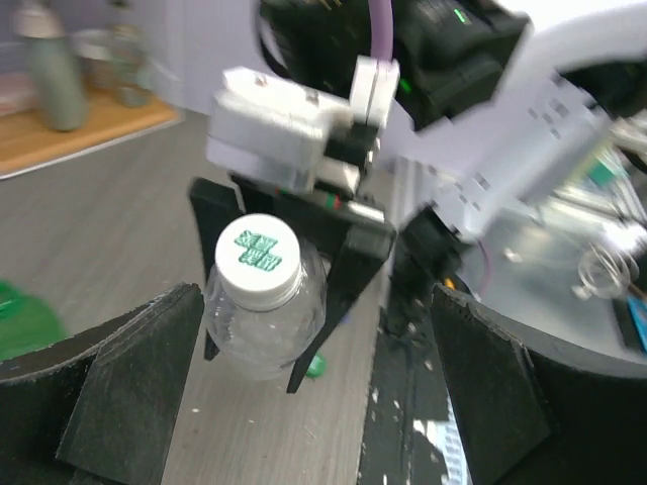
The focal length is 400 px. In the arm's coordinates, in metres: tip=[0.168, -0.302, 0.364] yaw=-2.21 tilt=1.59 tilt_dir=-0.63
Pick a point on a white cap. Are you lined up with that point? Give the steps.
White cap: pixel (257, 248)
Going straight down, the gripper lands at: (303, 328)
Error right in the image ≈ -0.024 m
Error up in the image ≈ 0.004 m
Image right, in the arm's axes = (cos(yaw), sin(yaw)) = (cos(-2.21), sin(-2.21)) = (-0.597, -0.803)
Image up, in the arm's axes = (-sin(yaw), cos(yaw)) = (0.803, -0.597)
Move = error right * image right + error up * image up = -0.024 * (-0.597, -0.803) + 0.004 * (0.803, -0.597) = (0.018, 0.017) m
Target = tip + move = (0.168, -0.302) + (0.018, 0.017) = (0.186, -0.285) m
Length of the move = sqrt(0.018^2 + 0.017^2) = 0.025 m
Lined up (within 0.02 m)? 0.025 >= 0.02, so no
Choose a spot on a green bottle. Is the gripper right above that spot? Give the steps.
Green bottle: pixel (30, 327)
Going straight down, the gripper lands at: (303, 328)
Error right in the image ≈ -0.205 m
Error up in the image ≈ 0.084 m
Image right, in the arm's axes = (cos(yaw), sin(yaw)) = (cos(-2.21), sin(-2.21)) = (-0.597, -0.803)
Image up, in the arm's axes = (-sin(yaw), cos(yaw)) = (0.803, -0.597)
Move = error right * image right + error up * image up = -0.205 * (-0.597, -0.803) + 0.084 * (0.803, -0.597) = (0.190, 0.114) m
Target = tip + move = (0.168, -0.302) + (0.190, 0.114) = (0.358, -0.188) m
Length of the move = sqrt(0.190^2 + 0.114^2) = 0.222 m
Lined up (within 0.02 m)? 0.222 >= 0.02, so no
